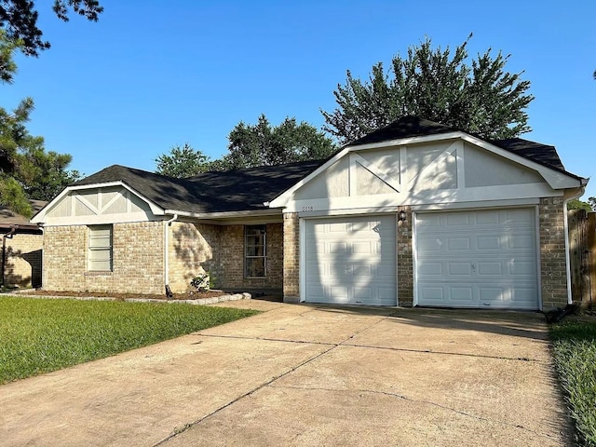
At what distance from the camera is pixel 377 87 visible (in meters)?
34.2

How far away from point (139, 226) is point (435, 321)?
32.4 ft

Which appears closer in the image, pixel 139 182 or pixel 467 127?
pixel 139 182

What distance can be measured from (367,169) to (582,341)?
659 centimetres

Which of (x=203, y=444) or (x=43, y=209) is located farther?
(x=43, y=209)

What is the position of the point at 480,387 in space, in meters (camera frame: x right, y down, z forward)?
(1.88, 1.70, 4.65)

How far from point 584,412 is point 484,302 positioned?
7059 millimetres

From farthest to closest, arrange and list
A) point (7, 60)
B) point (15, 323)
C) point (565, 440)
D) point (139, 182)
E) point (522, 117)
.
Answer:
1. point (522, 117)
2. point (139, 182)
3. point (7, 60)
4. point (15, 323)
5. point (565, 440)

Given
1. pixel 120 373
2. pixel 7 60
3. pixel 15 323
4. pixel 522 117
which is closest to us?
pixel 120 373

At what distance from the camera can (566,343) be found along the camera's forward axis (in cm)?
636

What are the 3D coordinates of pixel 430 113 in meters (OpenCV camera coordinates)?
(9.61, -7.99, 32.62)

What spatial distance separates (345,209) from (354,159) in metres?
1.34

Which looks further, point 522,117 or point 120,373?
point 522,117

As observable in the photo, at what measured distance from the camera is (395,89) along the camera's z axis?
33.8m

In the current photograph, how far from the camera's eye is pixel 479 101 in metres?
31.9

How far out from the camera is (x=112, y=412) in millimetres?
4195

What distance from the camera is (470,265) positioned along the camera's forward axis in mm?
10664

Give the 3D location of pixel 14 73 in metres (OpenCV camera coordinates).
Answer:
(-7.78, -4.13, 12.37)

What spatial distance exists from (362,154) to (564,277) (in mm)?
5468

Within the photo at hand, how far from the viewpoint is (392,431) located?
11.8 ft

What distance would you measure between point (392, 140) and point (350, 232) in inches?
104

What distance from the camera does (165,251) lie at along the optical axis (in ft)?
45.8

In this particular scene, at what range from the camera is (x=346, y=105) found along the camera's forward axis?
35.8m
